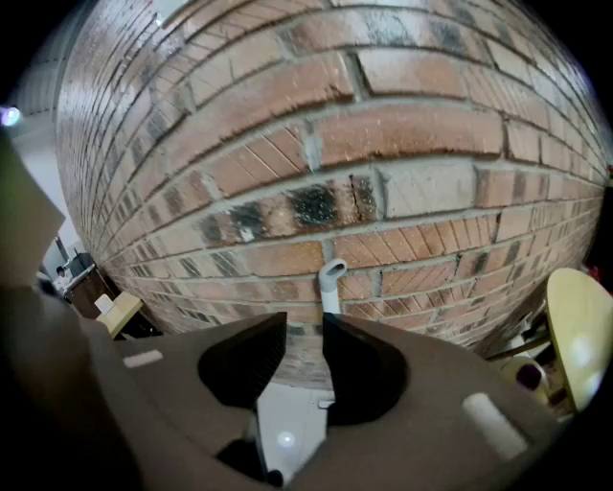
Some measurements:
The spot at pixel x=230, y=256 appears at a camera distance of 20.2 centimetres.
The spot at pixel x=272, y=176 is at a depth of 13.7 centimetres.
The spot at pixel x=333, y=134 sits 11.0 centimetres from the camera.
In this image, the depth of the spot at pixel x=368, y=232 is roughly 15.1 centimetres.
